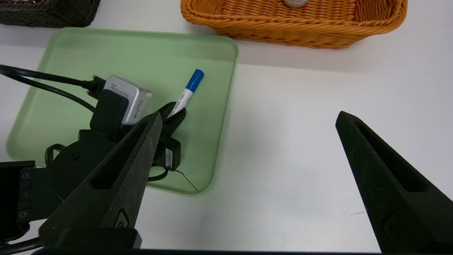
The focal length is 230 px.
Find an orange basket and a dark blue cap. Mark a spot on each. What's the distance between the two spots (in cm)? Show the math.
Orange basket: at (331, 23), depth: about 29.1 cm
Dark blue cap: at (199, 74), depth: about 37.6 cm
Gap across the image: about 18.5 cm
Depth gap = 37.6 - 29.1 = 8.5 cm
Distance = sqrt(gap across the image^2 + depth gap^2) = sqrt(18.5^2 + 8.5^2) = 20.4 cm
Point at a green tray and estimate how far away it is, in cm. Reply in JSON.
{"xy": [154, 58], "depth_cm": 41.7}
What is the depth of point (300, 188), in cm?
32.1
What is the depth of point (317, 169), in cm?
32.5
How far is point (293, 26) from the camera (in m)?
0.30
